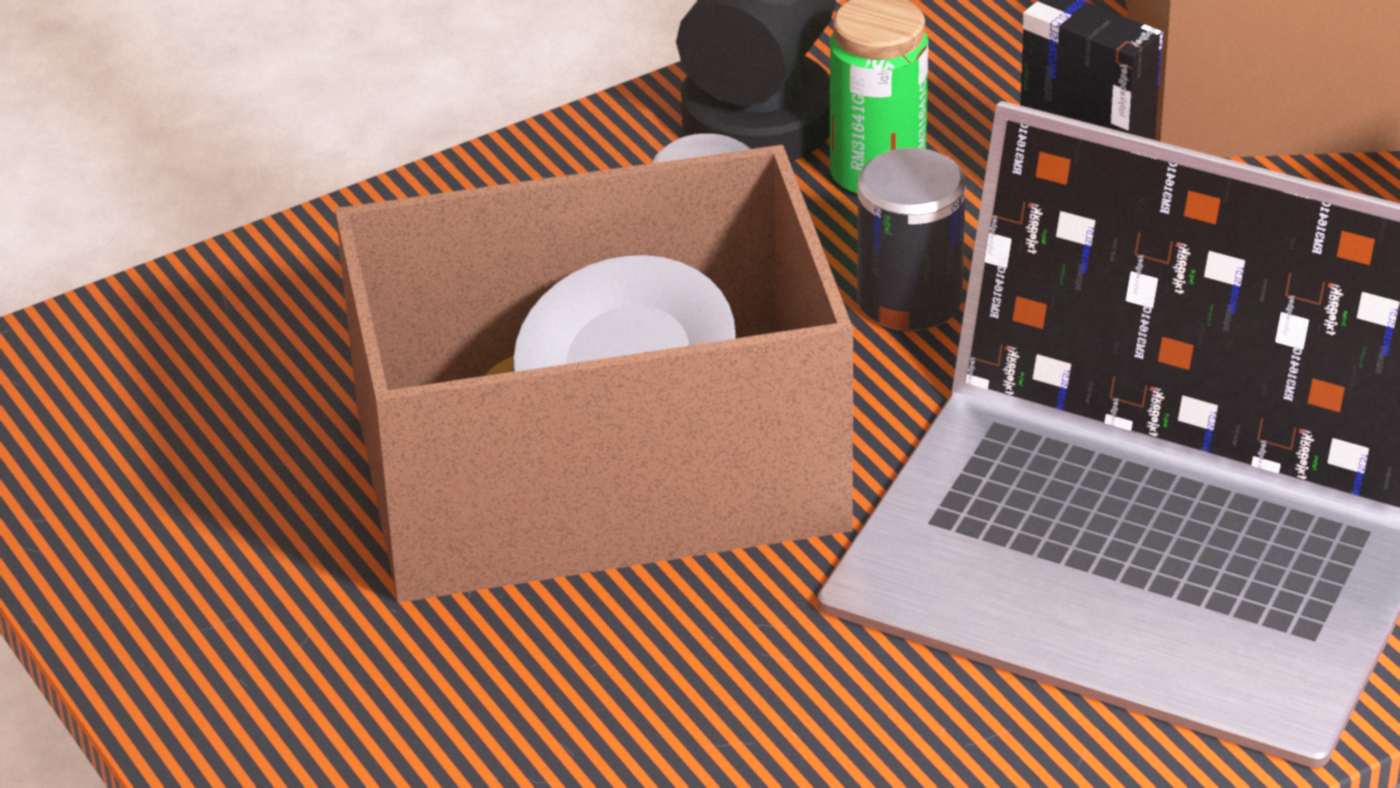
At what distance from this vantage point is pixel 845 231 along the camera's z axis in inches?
103.52

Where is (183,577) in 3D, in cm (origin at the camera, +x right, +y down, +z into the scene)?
(-33.5, 11.9, 236.5)

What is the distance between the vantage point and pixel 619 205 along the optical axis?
2.419 meters

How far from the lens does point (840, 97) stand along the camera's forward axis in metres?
2.612

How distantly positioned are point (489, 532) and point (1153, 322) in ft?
1.500

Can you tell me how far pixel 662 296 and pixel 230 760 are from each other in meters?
0.424

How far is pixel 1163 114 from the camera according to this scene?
266.0 cm

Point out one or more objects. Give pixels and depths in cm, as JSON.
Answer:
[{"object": "laptop", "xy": [1158, 442], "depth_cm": 241.7}]

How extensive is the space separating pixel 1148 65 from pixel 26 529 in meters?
0.822

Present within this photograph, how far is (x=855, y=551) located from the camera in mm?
2351

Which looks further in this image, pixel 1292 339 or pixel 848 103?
pixel 848 103

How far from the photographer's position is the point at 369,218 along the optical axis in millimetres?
2384

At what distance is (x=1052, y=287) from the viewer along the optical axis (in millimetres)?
2413

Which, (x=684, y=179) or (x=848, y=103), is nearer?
(x=684, y=179)

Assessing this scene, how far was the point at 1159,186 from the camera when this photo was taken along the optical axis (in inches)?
92.76

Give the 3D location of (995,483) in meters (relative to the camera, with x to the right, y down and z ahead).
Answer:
(0.194, 0.059, 2.397)

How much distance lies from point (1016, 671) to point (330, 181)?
161.1cm
